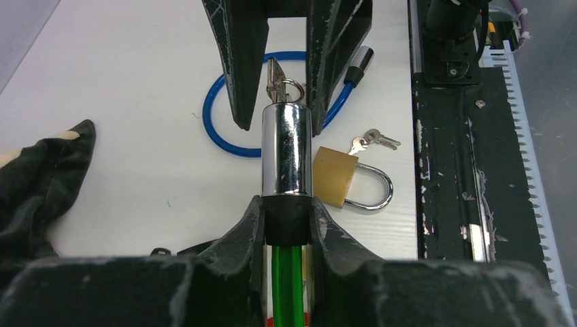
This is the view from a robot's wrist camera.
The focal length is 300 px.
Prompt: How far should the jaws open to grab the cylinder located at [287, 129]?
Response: 0.020 metres, roughly.

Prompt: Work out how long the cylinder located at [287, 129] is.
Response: It's about 0.038 metres long.

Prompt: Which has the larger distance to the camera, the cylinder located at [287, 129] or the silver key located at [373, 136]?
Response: Probably the silver key.

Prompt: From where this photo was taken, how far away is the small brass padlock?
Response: The small brass padlock sits about 0.353 metres away.

